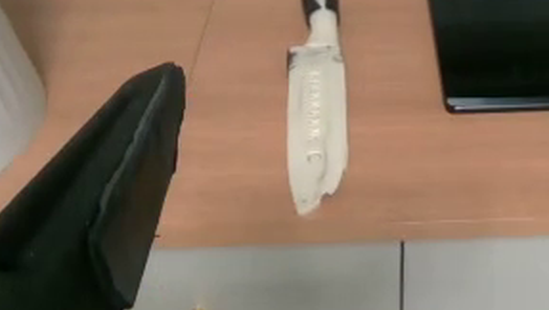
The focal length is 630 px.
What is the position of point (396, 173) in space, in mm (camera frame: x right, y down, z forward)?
(86, 13, 432)

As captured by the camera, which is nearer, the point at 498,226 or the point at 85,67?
the point at 498,226

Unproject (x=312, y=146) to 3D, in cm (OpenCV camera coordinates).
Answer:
(2.8, -0.6, 43.6)

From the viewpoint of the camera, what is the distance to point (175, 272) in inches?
19.10

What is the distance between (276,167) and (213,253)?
0.07m

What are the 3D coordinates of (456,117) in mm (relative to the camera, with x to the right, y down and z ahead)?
(137, -28, 457)

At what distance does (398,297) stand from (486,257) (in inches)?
3.65

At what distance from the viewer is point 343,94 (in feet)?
1.52

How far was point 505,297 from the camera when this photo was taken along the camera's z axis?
513mm

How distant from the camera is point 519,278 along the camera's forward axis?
483 millimetres

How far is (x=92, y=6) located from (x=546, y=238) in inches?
17.47

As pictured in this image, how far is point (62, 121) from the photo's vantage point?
500mm

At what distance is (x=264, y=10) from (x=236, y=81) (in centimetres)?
9.5

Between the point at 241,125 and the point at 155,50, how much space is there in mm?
120

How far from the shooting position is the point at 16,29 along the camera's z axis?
582 mm

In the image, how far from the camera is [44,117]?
50.5 cm

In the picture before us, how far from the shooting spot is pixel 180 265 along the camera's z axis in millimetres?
474

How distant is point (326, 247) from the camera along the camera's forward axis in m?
0.45

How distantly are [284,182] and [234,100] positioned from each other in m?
0.09
